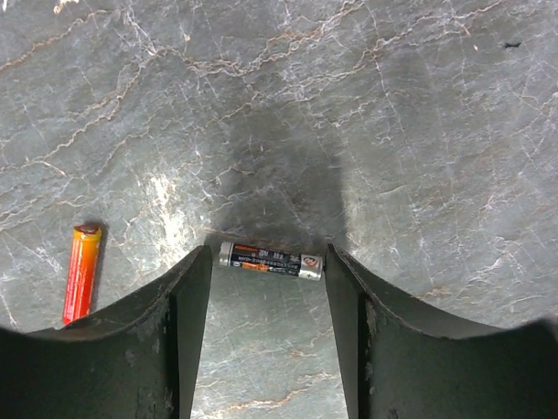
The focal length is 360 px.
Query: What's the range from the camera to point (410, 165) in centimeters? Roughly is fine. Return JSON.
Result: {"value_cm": 15}
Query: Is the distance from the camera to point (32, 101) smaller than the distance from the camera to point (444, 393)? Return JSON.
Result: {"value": false}
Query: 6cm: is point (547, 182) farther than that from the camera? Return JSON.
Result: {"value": true}
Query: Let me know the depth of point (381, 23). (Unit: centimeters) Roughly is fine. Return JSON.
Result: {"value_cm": 14}
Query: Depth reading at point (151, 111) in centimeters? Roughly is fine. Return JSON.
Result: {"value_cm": 14}
